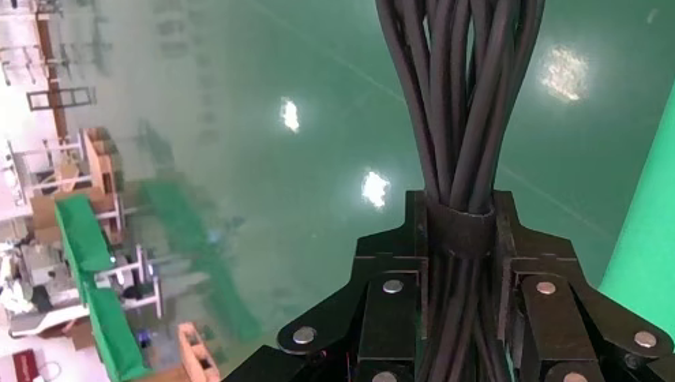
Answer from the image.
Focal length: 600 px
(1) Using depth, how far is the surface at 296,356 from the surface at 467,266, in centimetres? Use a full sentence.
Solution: A straight line from the surface at 296,356 to the surface at 467,266 would be 6.1cm long.
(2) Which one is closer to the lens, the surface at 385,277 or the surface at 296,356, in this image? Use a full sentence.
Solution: Comparing how far the surface at 385,277 and the surface at 296,356 are from the camera, the nearer is the surface at 296,356.
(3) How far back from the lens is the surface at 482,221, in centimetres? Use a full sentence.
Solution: The surface at 482,221 appears at a camera distance of 14.6cm.
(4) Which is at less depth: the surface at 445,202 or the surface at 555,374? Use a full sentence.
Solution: Between the surface at 445,202 and the surface at 555,374, the one more in the foreground is the surface at 555,374.
